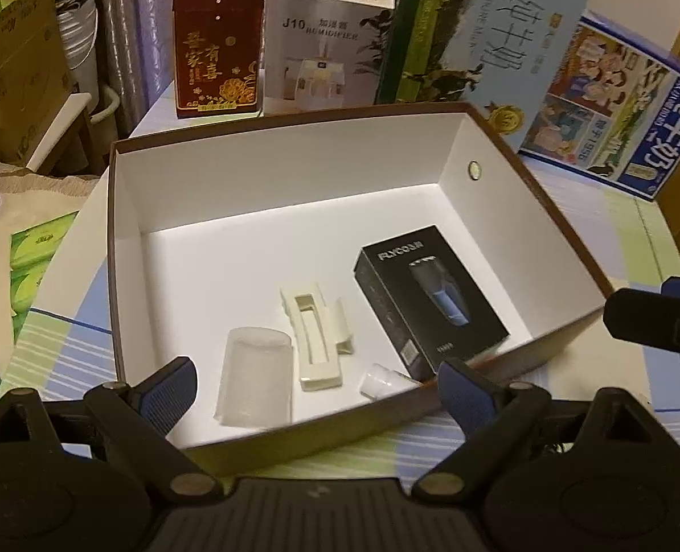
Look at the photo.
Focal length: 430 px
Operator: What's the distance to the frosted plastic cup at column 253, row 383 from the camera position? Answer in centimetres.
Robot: about 32.0 centimetres
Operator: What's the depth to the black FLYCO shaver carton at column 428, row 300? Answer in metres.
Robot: about 0.337 metres
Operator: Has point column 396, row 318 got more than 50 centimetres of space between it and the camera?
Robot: no
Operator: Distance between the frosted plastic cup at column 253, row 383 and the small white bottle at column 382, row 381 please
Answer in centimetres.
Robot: about 10.1 centimetres
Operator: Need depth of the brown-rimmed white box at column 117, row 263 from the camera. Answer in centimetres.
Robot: about 25.0 centimetres
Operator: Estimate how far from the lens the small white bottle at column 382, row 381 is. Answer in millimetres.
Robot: about 319 millimetres
